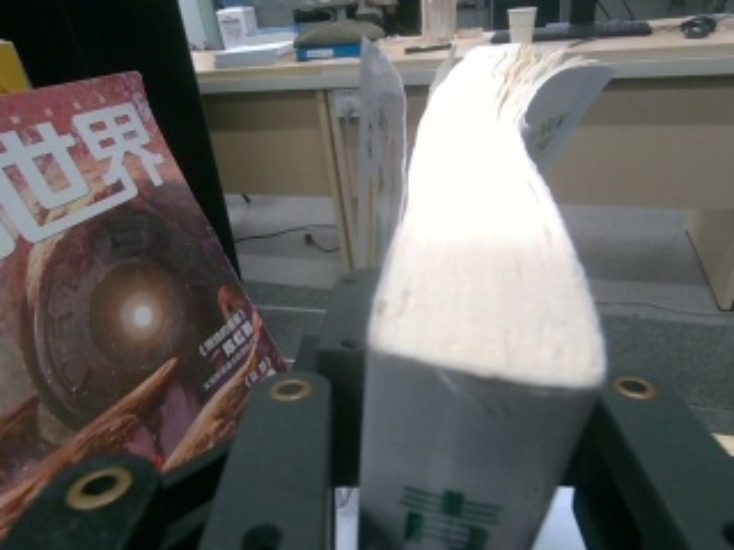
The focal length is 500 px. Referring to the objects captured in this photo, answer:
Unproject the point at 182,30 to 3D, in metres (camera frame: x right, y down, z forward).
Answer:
(-0.406, -0.540, 1.117)

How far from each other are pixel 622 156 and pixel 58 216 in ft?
4.541

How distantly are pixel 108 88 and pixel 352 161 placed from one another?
1.349 m

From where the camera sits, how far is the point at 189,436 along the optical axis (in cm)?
25.0

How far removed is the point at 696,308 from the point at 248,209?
1.954m

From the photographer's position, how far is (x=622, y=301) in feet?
5.045

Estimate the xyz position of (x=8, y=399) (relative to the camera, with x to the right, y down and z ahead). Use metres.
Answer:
(-0.131, 0.046, 0.187)

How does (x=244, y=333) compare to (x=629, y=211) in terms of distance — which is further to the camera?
(x=629, y=211)

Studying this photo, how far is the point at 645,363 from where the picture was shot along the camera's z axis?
1297 mm

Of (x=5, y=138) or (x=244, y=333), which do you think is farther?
(x=244, y=333)

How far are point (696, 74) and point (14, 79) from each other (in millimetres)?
1342

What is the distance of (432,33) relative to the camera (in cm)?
159.8

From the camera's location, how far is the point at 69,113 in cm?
21.6

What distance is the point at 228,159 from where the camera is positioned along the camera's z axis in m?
1.690

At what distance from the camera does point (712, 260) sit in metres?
1.549

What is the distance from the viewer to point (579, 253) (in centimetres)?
181.7

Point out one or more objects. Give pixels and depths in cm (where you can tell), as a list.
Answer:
- upright book (478, 344)
- magazine (74, 333): 20.8 cm

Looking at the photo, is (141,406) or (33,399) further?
(141,406)
